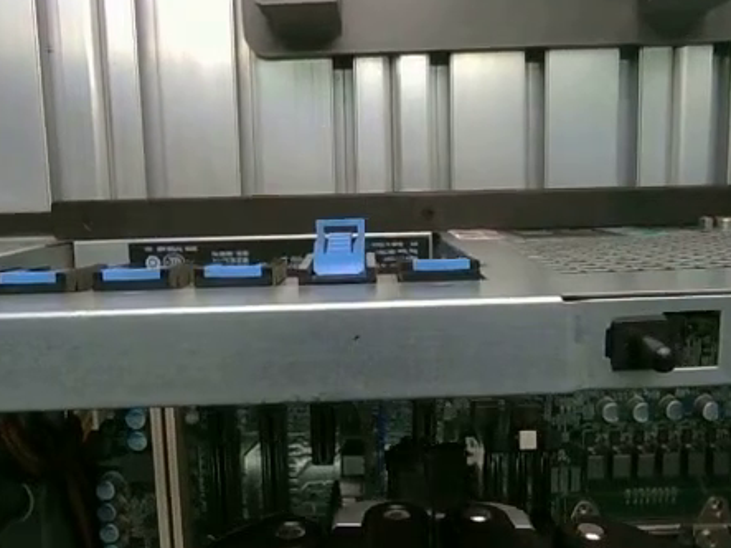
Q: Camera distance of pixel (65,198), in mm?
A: 272 mm
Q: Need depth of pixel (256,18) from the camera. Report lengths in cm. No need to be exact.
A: 26 cm
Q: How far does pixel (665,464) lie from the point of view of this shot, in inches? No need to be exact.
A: 10 in
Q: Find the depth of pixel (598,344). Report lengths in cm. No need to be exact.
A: 11 cm
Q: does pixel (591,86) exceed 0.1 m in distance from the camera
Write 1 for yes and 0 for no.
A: 1
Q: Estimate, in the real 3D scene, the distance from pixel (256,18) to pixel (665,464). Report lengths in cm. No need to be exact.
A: 25 cm
